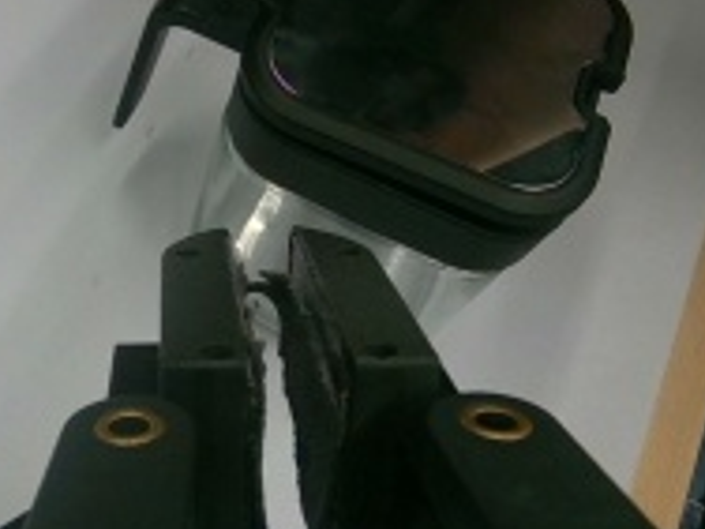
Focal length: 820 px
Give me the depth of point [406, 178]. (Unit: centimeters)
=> It's 16.3 centimeters away.
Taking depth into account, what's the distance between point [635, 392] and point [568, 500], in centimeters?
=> Somewhere around 21.1 centimeters.
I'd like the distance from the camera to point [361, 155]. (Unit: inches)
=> About 6.4 inches.
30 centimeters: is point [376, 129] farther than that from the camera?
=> Nope
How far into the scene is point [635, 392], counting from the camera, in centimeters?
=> I'd estimate 26.6 centimeters.
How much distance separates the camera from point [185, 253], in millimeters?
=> Estimated at 114 millimeters.
